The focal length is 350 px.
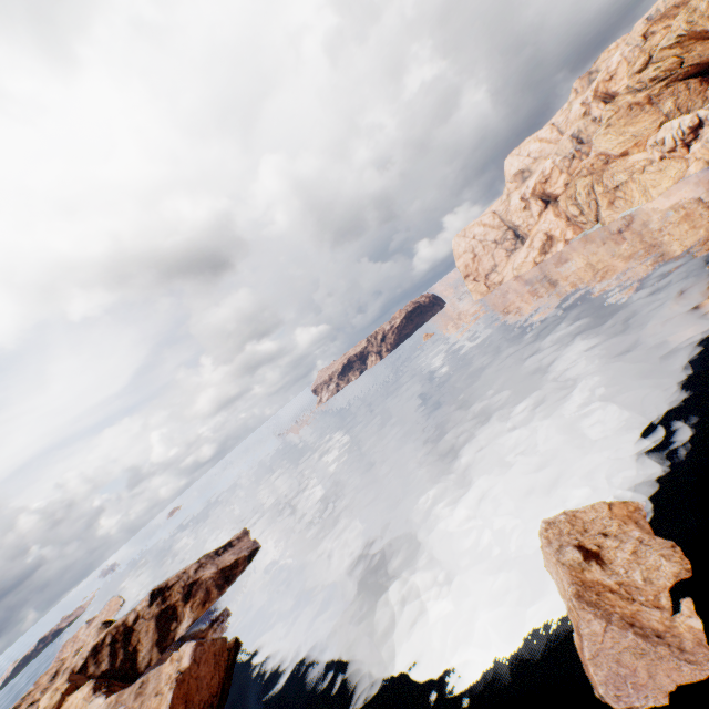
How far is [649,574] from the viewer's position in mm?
23625

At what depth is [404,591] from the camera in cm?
3816

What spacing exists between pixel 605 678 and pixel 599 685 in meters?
0.49

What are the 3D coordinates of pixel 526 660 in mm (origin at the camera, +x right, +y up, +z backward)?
(11951, -21251, -24594)

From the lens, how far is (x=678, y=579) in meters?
22.5

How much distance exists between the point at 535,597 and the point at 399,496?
96.1 feet

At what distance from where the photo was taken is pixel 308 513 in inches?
3049

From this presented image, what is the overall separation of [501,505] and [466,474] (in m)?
9.44

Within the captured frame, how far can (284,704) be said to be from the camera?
36.5 m

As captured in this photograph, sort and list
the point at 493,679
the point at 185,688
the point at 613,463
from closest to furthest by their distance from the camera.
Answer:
the point at 493,679, the point at 613,463, the point at 185,688

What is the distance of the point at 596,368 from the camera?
48.4 meters

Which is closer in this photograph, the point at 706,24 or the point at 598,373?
the point at 598,373

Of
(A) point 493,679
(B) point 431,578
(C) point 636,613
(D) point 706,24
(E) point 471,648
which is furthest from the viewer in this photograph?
(D) point 706,24

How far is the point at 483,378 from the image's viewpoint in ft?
241

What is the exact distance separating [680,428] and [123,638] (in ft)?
316

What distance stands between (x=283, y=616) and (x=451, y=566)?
94.4 feet

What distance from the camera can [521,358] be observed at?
68.8 m

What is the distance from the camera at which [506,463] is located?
44438 mm

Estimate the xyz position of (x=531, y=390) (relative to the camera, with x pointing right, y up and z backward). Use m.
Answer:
(27.71, -5.65, -55.59)

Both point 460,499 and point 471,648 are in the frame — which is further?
point 460,499

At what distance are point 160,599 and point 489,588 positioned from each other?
7203cm

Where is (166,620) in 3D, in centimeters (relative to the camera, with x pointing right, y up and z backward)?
(-3731, -5294, -7044)

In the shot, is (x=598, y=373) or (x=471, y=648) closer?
(x=471, y=648)
